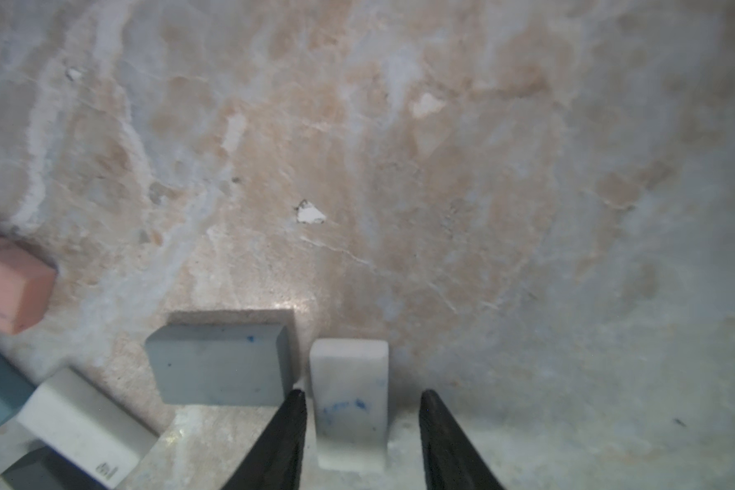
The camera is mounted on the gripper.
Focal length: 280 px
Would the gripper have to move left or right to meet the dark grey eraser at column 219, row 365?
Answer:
Left for the dark grey eraser at column 219, row 365.
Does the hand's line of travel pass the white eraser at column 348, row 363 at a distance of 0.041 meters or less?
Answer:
Yes
